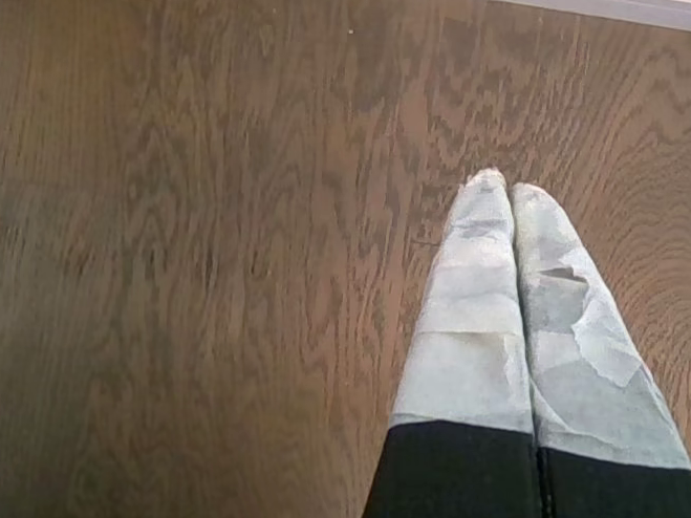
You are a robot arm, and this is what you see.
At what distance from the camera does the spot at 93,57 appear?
Close to 627 mm.
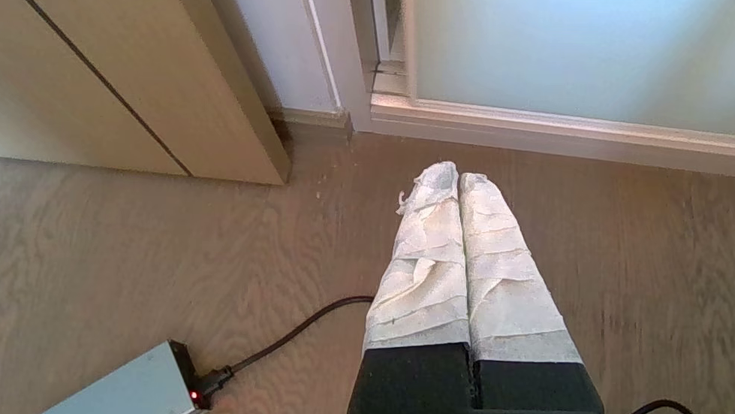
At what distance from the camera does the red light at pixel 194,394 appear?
Close to 652 mm.
